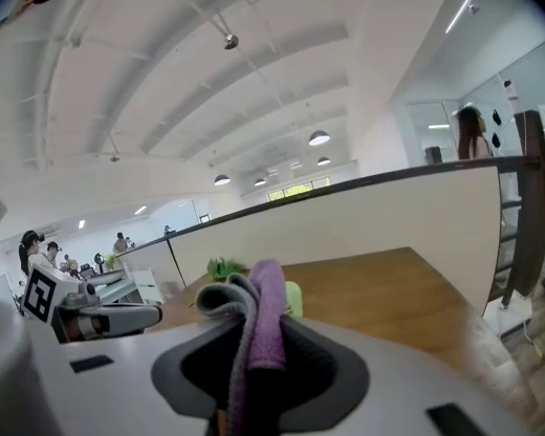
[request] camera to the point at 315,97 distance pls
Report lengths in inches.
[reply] 141.7 in.
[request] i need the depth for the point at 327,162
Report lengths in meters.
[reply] 5.676 m.
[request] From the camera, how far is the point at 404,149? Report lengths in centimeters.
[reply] 234.9 cm.
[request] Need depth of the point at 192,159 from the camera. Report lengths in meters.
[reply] 4.907 m.
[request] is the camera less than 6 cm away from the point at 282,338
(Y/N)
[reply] N.
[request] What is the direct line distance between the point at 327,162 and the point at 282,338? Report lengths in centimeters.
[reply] 633.2 cm.
